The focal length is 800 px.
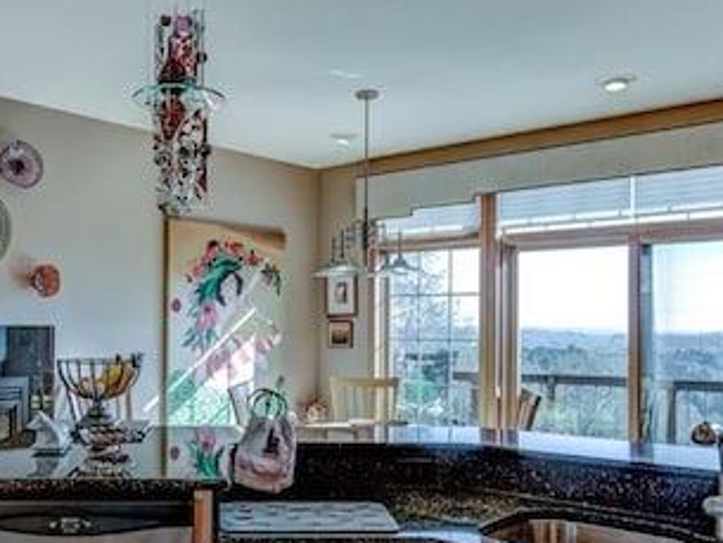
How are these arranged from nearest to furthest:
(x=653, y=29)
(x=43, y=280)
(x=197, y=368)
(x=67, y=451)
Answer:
(x=67, y=451) < (x=653, y=29) < (x=43, y=280) < (x=197, y=368)

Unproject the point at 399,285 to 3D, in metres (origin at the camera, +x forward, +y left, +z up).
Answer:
(6.56, -0.29, -0.13)

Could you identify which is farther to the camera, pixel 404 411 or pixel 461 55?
pixel 404 411

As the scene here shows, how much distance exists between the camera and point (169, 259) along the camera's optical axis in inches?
218

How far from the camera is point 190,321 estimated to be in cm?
568

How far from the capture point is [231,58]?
4.01 m

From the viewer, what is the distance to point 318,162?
662cm

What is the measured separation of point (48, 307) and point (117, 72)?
1558 millimetres

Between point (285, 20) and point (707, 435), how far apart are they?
243 centimetres

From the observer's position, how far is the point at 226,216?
6.04m

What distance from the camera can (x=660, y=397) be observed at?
206 inches

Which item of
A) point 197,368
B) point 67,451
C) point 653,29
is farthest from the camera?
point 197,368

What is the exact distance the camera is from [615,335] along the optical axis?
5.45m

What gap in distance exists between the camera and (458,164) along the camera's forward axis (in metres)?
6.09

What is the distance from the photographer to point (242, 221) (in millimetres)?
6164

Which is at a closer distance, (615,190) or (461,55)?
(461,55)

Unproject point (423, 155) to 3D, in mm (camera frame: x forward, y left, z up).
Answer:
(6330, -452, 888)

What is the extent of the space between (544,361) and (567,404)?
0.34 metres

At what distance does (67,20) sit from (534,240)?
3.56m

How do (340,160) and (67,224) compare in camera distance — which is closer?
(67,224)

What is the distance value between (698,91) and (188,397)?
3.77 m

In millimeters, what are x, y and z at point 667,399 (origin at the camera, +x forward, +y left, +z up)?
(5207, -1896, -816)

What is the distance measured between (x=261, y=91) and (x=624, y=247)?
2.59 m
